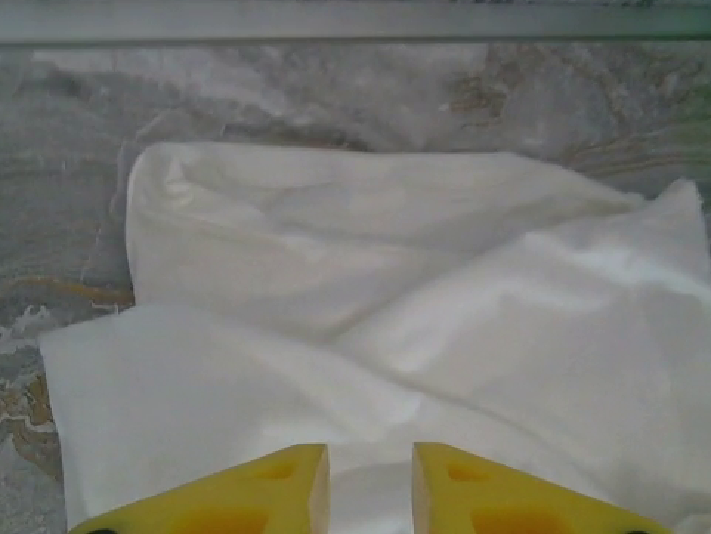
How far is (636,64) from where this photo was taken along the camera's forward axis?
0.32 metres

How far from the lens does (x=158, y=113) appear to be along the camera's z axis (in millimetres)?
217

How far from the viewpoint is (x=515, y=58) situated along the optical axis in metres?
0.29

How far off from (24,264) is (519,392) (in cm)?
17.3

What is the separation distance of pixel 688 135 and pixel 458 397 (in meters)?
0.23

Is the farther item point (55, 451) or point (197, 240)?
point (197, 240)

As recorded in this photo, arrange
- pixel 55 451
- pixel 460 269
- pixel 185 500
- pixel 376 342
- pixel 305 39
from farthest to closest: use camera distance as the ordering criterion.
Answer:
pixel 305 39 → pixel 460 269 → pixel 376 342 → pixel 55 451 → pixel 185 500

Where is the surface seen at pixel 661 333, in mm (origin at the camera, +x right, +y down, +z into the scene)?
(126, 27, 236)

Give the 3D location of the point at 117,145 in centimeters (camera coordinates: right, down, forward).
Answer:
(-8.5, -4.4, 20.8)

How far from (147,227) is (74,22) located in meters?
0.09

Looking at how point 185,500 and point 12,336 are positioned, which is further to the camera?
point 12,336

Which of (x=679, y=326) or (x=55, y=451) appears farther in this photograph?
(x=679, y=326)

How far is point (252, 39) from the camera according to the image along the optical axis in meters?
0.25

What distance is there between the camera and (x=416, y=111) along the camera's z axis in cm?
25.9

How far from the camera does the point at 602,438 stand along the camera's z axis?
0.21 m

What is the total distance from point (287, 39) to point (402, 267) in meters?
0.11

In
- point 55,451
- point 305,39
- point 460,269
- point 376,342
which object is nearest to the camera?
point 55,451

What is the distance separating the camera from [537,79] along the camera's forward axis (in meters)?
0.29

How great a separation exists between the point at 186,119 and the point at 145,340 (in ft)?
0.29

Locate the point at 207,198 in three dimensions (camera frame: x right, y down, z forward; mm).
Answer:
(-54, -25, 213)

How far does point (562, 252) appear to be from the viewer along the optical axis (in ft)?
0.75

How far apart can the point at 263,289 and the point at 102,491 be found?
0.08 metres

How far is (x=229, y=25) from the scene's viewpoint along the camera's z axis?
247 mm
